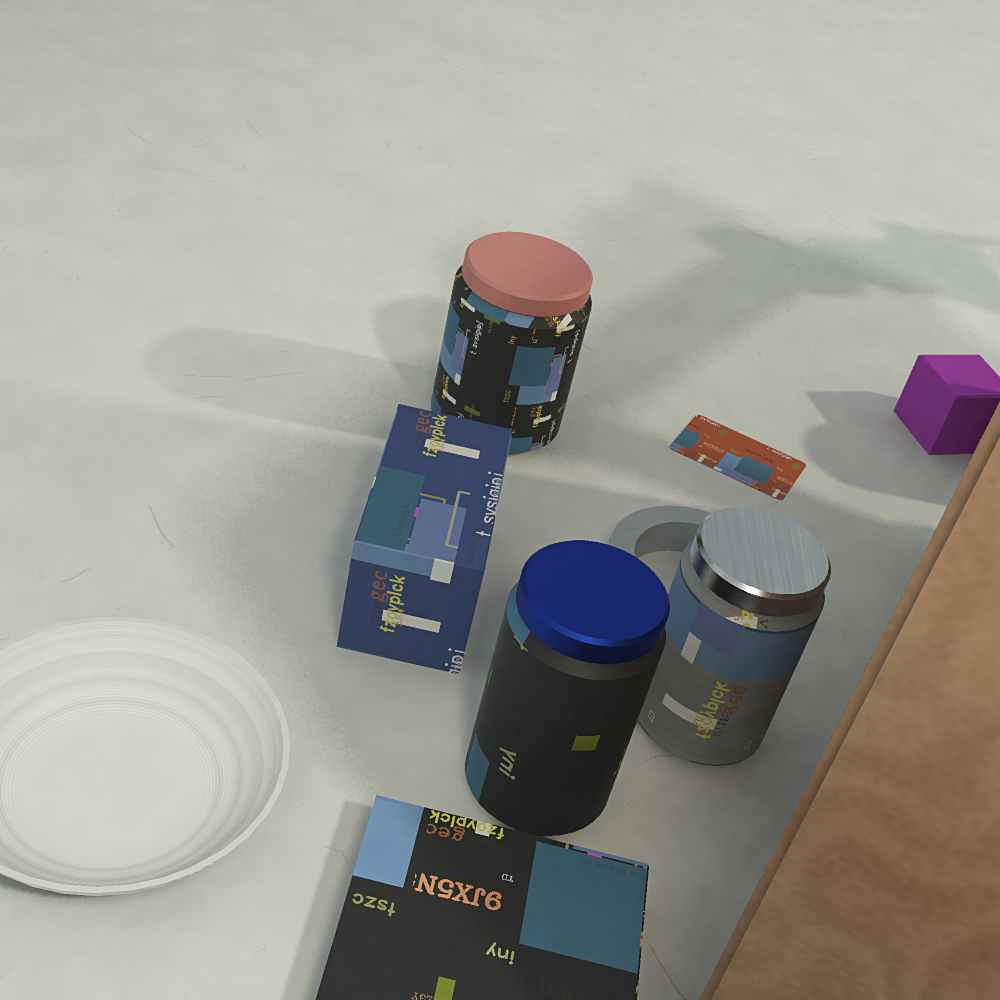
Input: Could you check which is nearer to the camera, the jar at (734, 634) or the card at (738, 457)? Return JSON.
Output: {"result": "jar"}
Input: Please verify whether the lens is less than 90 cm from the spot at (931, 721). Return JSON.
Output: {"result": true}
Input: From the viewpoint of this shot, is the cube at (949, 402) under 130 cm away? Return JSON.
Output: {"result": true}
